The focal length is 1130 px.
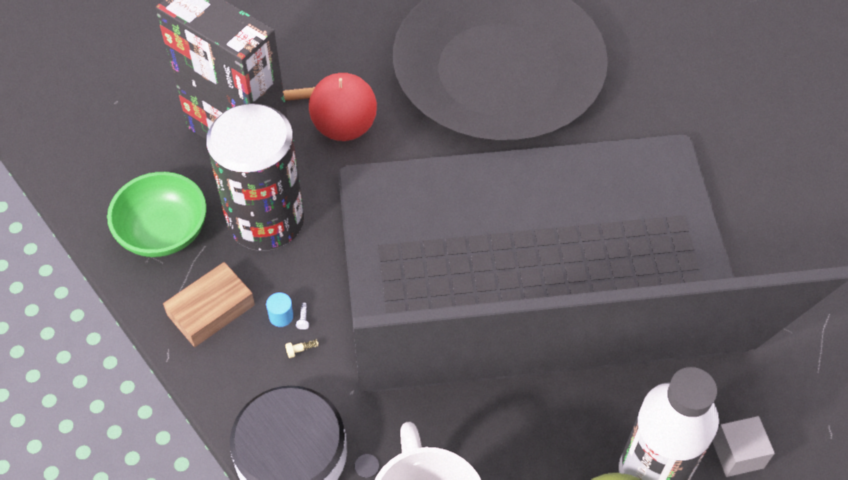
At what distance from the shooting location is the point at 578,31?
3.536ft

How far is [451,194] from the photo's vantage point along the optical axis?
0.981m

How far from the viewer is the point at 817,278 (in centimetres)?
72.1

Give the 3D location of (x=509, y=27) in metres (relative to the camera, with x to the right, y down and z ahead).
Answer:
(0.083, -0.205, 1.097)

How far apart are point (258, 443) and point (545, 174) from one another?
0.347 m

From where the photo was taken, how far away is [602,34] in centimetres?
109.8

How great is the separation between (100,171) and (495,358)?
410 mm

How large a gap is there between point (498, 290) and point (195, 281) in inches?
9.93

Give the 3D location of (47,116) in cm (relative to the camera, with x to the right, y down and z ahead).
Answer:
(-34.5, -11.3, 103.9)

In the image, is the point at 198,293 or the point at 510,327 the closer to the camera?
the point at 510,327

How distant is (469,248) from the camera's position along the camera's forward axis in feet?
3.123

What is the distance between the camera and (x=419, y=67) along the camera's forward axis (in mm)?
1059

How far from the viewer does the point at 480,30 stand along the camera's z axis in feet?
3.591

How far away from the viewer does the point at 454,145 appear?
1.025m

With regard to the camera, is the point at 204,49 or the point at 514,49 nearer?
the point at 204,49

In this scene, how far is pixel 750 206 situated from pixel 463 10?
331 mm

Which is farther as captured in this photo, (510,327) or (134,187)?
(134,187)
